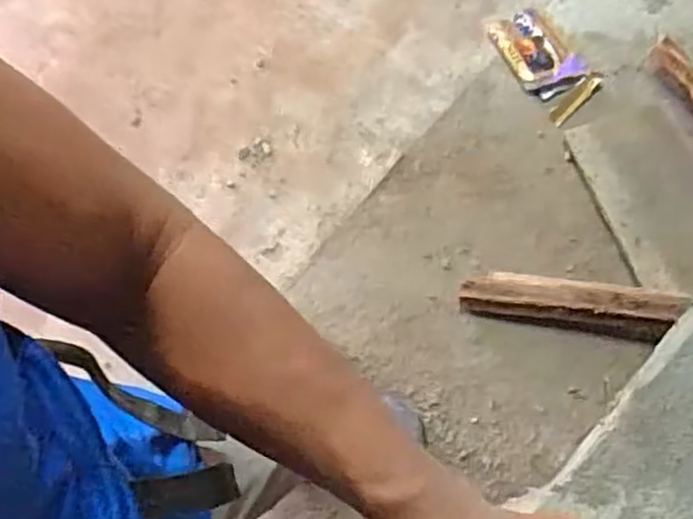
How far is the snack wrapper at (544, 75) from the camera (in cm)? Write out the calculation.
Edge pixels: (492, 20), (577, 111)
Real span ≈ 26.8 cm
Span in pixels = √((577 - 492)² + (111 - 20)²) = 125 px
Focal length ≈ 720 px
Depth = focal length · real span / span in pixels = 720 · 26.8 / 125 = 154.4 cm
